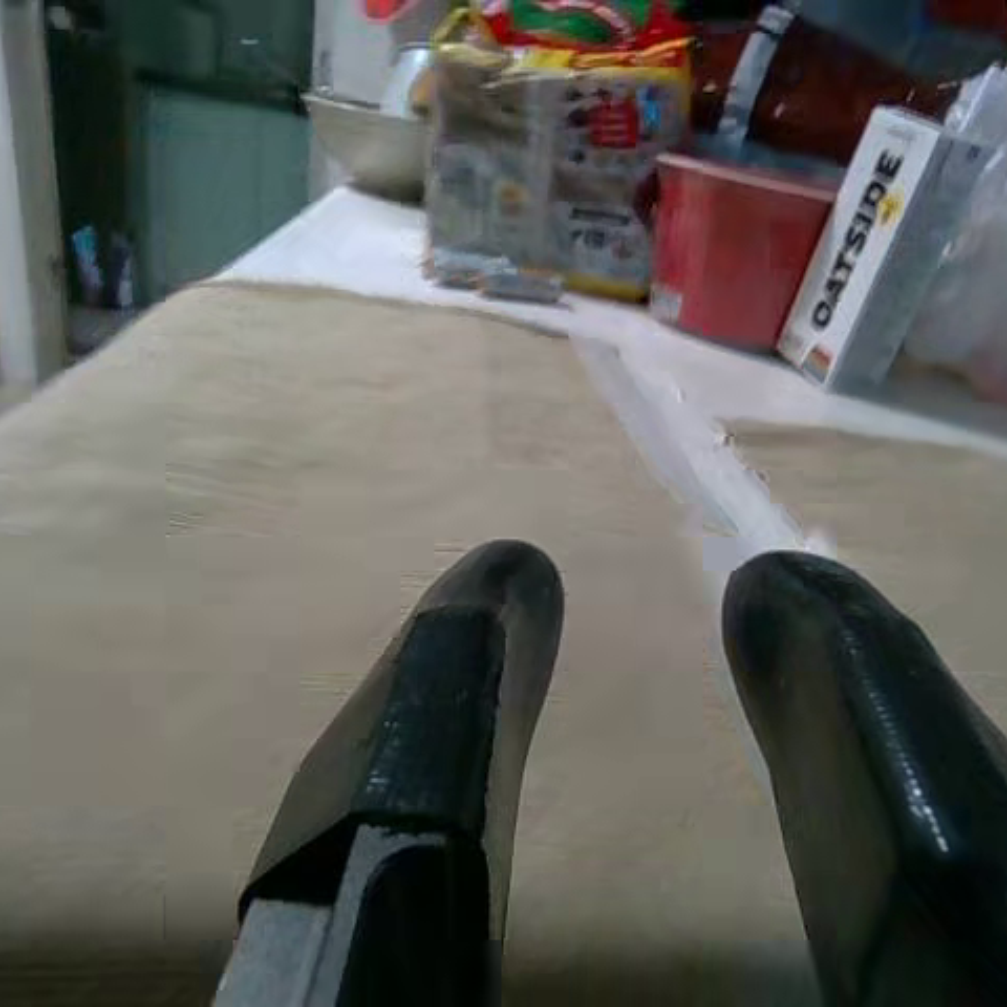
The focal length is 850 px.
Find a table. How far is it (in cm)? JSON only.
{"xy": [215, 544], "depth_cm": 17.4}
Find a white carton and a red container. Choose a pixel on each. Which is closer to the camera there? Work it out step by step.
White carton: pixel (873, 242), depth ≈ 37.3 cm
Red container: pixel (739, 252), depth ≈ 41.4 cm
Compare the depths: 37.3 < 41.4
Closer to the camera: white carton
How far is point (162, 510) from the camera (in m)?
0.182
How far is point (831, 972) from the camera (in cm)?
7.4
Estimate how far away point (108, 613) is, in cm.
14.7
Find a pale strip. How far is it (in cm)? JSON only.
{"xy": [695, 462], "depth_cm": 27.4}
